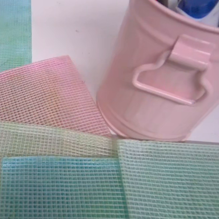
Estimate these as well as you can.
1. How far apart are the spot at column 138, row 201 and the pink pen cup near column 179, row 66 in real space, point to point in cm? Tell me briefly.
Roughly 9.4 cm.
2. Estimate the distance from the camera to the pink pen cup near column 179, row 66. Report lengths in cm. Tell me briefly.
Approximately 15.3 cm.
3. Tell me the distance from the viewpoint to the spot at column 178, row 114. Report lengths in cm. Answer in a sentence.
I'd say 18.2 cm.
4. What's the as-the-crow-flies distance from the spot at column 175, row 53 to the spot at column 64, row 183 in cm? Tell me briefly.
Roughly 10.4 cm.
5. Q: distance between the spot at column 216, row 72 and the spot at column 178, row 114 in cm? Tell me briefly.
Roughly 3.7 cm.
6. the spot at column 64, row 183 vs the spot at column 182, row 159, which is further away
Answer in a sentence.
That's the spot at column 182, row 159.
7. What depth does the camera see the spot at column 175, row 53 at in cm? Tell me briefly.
About 14.4 cm.
